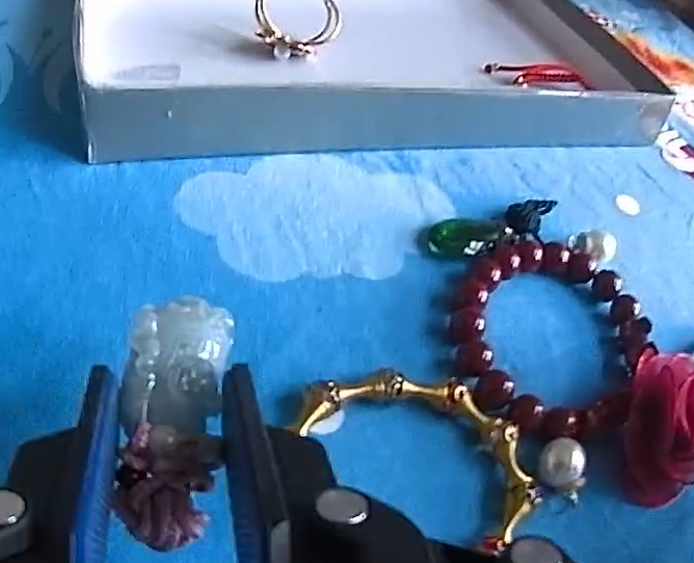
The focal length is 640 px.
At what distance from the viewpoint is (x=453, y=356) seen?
0.19 metres

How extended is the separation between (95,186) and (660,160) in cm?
27.7

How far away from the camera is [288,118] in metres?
0.23

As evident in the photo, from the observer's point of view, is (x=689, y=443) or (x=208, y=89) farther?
(x=208, y=89)

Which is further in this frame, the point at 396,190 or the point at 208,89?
the point at 396,190

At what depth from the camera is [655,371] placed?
0.18m

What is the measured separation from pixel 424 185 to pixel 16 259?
0.498 ft

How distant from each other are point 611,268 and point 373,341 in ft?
0.36

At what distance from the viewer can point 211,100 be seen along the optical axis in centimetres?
21.2

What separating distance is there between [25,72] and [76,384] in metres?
0.17

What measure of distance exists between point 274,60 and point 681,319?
0.695 feet

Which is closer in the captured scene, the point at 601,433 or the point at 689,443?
the point at 689,443

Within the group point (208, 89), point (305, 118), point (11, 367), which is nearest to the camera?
point (11, 367)

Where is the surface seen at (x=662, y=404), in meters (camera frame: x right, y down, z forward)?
(0.093, 0.036, 0.168)

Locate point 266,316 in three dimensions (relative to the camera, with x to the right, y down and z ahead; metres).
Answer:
(-0.024, 0.010, 0.189)

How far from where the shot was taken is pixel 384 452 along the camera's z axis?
6.56 inches

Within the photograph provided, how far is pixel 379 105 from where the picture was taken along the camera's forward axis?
0.24 metres

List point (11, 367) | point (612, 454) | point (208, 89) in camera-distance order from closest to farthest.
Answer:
point (11, 367) → point (612, 454) → point (208, 89)

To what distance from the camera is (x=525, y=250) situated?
221 mm

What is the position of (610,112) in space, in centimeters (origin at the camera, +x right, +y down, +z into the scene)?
(13.1, -7.6, 28.3)

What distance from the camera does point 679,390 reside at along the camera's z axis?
0.17 metres

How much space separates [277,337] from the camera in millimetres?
185

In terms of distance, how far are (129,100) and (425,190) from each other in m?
0.12
